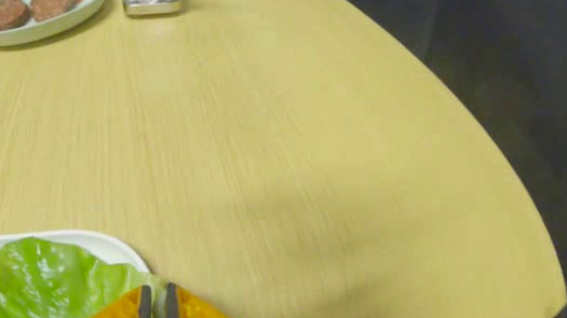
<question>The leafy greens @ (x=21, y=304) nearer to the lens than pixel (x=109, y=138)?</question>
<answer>Yes.</answer>
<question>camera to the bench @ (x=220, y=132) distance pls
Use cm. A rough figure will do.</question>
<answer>I'd say 29 cm.</answer>
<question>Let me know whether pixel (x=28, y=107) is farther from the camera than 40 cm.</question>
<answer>No.</answer>
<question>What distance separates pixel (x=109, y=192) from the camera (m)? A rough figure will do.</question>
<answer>Maybe 0.22 m.</answer>
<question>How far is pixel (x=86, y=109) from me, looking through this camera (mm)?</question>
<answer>Looks like 278 mm.</answer>
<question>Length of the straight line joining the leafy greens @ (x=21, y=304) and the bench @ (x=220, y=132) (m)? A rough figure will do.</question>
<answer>approx 0.21 m</answer>
